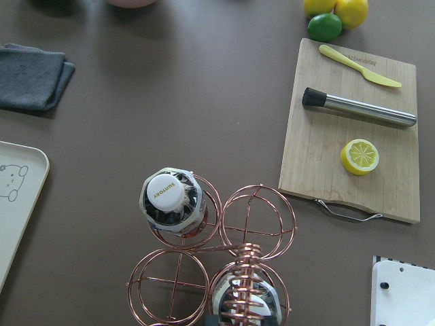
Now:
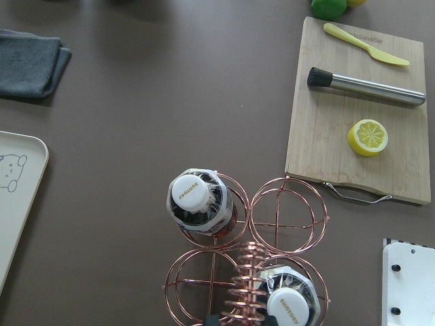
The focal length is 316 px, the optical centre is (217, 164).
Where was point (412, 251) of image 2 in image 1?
[401, 269]
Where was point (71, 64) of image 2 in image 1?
[74, 78]
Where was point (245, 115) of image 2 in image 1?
[241, 131]
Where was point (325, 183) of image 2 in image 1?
[317, 200]
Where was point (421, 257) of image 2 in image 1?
[409, 275]
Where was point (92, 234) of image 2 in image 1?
[89, 245]
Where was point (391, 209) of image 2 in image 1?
[381, 227]
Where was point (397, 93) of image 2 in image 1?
[389, 114]
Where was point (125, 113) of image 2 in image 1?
[125, 127]
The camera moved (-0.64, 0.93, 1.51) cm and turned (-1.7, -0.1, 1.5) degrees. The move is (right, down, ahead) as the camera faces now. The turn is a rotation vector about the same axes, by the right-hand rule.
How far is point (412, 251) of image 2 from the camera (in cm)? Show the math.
In image 1: (401, 269)
Lens distortion: small
With the camera's turn undone = (401, 269) rotated by (1.7, 0.1, -1.5) degrees = (403, 254)
Shift in x = 403 - 412 = -9 px, too small to triangulate
Depth by eye ≈ 48.2 cm
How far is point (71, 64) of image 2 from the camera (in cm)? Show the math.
In image 1: (74, 78)
Lens distortion: small
With the camera's turn undone = (74, 78) rotated by (1.7, 0.1, -1.5) degrees = (71, 72)
Shift in y = 72 - 64 = 8 px, too small to triangulate
Depth by eye ≈ 54.7 cm
